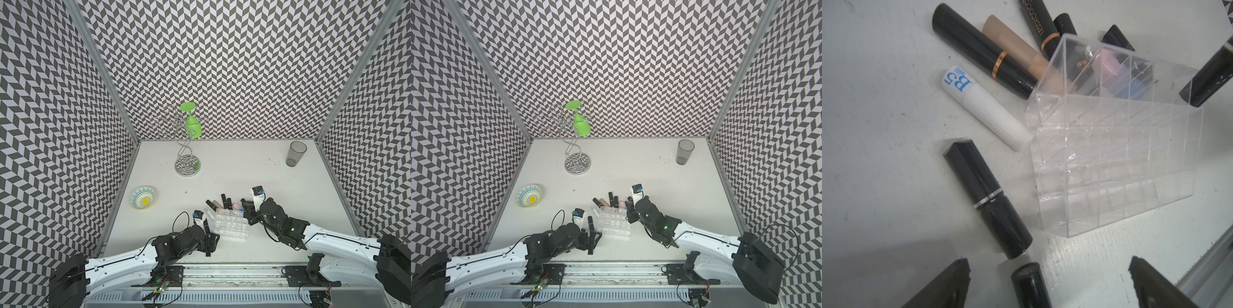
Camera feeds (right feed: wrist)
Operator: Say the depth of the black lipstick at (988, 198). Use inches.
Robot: 4.6
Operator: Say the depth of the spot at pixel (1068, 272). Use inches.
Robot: 5.3
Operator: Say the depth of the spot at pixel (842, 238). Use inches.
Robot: 4.0
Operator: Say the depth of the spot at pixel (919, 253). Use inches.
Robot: 4.3
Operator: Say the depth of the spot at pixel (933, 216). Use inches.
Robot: 4.6
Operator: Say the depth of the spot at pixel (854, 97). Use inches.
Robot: 4.8
